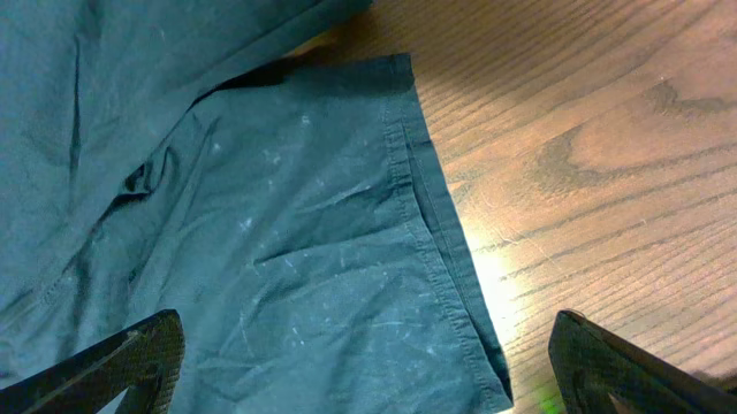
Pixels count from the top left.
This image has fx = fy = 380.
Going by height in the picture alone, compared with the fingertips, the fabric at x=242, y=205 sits higher.
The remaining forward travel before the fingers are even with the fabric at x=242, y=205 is 15 centimeters.
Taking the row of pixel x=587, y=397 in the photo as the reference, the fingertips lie above it.
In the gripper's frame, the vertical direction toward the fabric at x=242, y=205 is down.
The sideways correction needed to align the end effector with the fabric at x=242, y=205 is 8 centimeters to the left.
